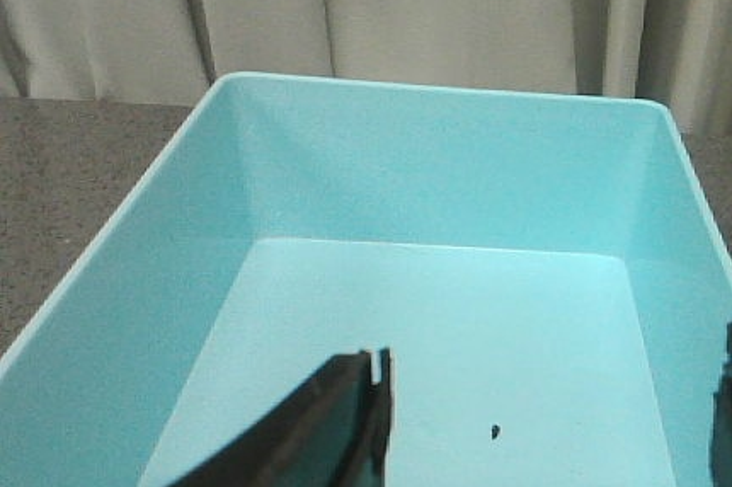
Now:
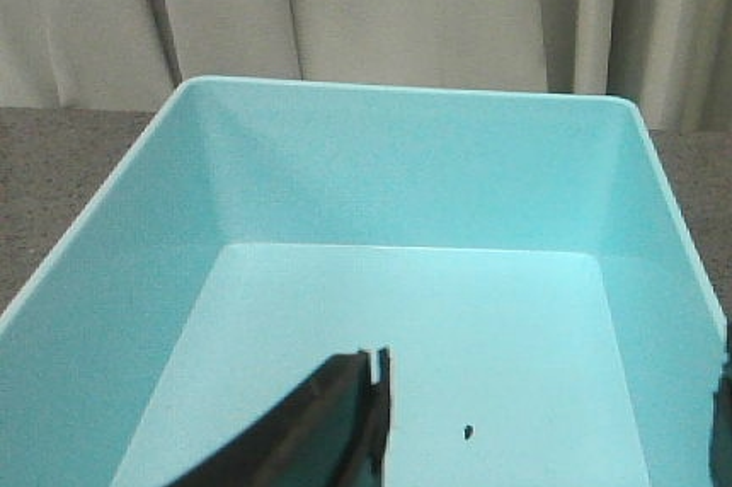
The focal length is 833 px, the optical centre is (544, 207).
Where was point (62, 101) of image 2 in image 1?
[98, 92]
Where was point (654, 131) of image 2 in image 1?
[685, 135]
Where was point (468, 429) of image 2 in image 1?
[495, 429]
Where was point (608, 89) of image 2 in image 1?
[638, 91]
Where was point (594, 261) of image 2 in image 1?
[622, 263]
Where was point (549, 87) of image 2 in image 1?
[578, 89]
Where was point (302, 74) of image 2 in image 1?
[334, 71]
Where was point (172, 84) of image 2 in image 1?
[206, 76]
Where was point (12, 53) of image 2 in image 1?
[50, 45]
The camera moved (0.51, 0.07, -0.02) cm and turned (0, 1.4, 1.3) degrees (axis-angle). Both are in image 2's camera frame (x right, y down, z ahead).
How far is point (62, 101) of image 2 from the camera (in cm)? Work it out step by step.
In image 1: (98, 92)
Lens distortion: small
With the camera's turn undone = (98, 92) rotated by (0, -1.4, -1.3) degrees = (69, 101)
Disparity in x = 69 - 62 = 7 px, too small to triangulate
Estimated depth: about 61.6 cm
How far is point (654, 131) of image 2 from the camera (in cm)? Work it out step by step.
In image 1: (685, 135)
Lens distortion: small
With the camera's turn undone = (685, 135) rotated by (0, -1.4, -1.3) degrees = (662, 132)
Disparity in x = 662 - 654 = 8 px, too small to triangulate
Estimated depth: about 67.9 cm
